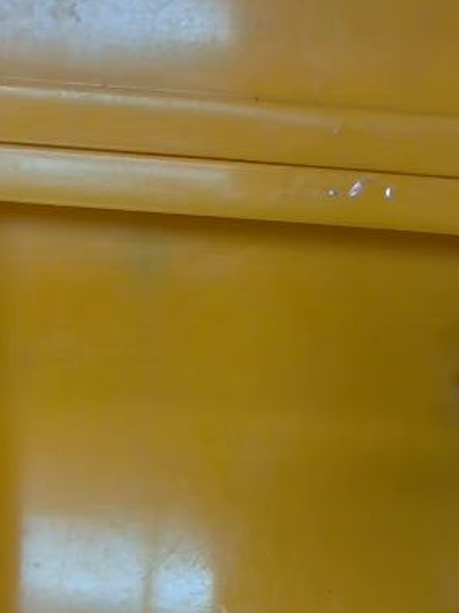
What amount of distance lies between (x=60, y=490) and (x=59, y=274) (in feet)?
0.308

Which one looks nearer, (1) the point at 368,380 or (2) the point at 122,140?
(2) the point at 122,140

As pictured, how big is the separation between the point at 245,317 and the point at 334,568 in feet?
0.402

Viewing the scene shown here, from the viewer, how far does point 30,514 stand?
0.912 ft

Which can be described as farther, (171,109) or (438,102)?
(438,102)

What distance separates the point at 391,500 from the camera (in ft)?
0.874

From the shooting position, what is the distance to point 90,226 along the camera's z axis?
0.248 m

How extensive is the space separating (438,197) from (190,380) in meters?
0.127

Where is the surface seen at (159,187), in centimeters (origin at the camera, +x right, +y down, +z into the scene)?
(-1.9, -3.2, 17.9)

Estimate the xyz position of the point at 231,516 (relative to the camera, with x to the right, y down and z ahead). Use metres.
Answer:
(0.001, 0.091, 0.272)

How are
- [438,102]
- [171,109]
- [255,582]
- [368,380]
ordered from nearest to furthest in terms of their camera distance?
1. [171,109]
2. [438,102]
3. [368,380]
4. [255,582]

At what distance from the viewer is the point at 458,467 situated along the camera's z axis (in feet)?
0.857

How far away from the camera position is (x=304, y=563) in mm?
276

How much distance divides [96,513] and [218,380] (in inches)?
3.23

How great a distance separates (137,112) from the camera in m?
0.175

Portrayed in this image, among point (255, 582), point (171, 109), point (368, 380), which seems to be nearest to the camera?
point (171, 109)

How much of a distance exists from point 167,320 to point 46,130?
0.315 feet

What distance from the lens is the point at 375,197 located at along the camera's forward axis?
0.176m

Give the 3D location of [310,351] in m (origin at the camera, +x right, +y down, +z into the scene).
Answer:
(0.033, 0.018, 0.253)

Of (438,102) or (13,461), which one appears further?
(13,461)

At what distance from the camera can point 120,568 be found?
28.1cm

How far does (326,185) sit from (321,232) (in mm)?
68

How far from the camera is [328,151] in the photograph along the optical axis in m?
0.175
